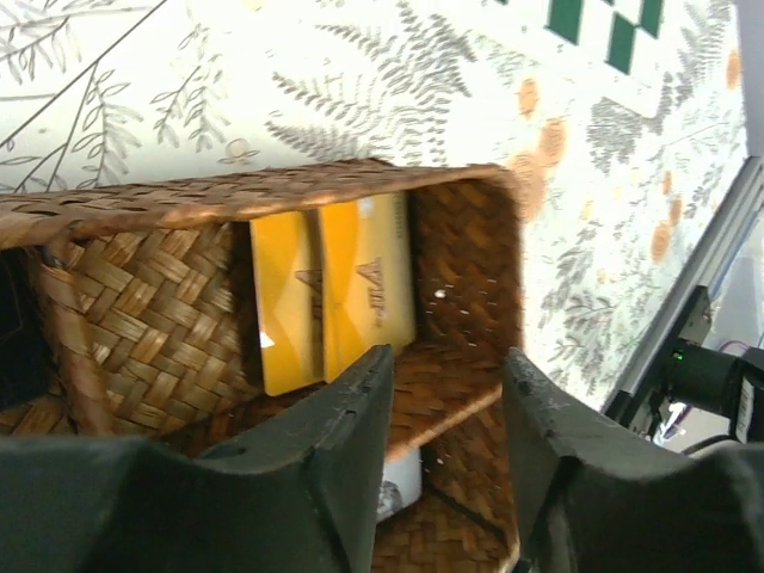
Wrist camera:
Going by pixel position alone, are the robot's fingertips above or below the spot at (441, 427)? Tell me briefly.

In the picture, the robot's fingertips are above the spot at (441, 427).

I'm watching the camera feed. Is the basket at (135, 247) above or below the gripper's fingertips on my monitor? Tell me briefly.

The basket at (135, 247) appears above the gripper's fingertips in the picture.

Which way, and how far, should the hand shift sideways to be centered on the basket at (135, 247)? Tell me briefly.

Approximately 109 mm to the left.

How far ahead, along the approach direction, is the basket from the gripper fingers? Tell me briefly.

Roughly 45 mm ahead of the tips.

